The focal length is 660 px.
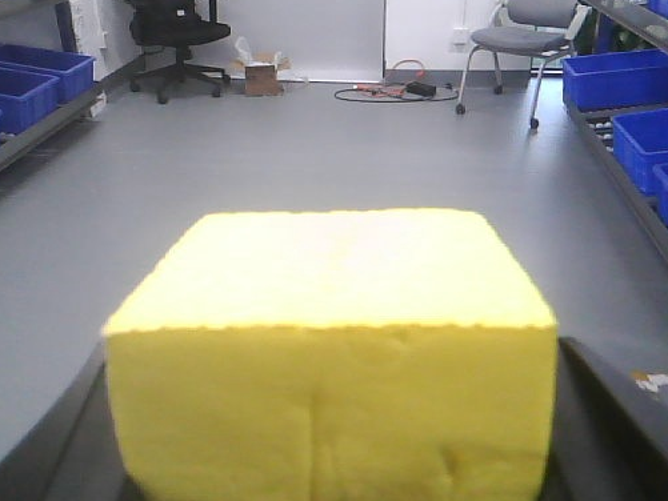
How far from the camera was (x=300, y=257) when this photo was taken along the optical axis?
0.09 metres

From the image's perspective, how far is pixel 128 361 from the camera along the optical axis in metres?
0.08

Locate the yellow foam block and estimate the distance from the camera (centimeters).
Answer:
(332,375), 7.7 centimeters

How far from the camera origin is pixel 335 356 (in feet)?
0.25

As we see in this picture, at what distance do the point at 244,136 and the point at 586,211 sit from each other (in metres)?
1.67

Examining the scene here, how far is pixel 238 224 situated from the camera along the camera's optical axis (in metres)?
0.11

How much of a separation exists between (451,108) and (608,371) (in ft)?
11.95

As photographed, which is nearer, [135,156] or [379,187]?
[379,187]

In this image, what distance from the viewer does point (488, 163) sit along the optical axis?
9.526 ft

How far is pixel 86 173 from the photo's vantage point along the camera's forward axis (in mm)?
2892

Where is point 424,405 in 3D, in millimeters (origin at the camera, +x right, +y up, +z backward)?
(11, -18, -79)

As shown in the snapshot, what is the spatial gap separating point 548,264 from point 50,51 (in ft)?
8.14

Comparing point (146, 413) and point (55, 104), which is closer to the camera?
point (146, 413)

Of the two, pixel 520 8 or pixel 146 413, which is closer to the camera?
pixel 146 413

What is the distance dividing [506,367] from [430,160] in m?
2.94

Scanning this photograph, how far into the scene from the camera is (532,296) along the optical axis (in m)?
0.08

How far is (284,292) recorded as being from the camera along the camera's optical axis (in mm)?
82

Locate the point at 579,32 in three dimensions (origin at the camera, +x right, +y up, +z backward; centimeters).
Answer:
(128.7, 114.6, -341.0)
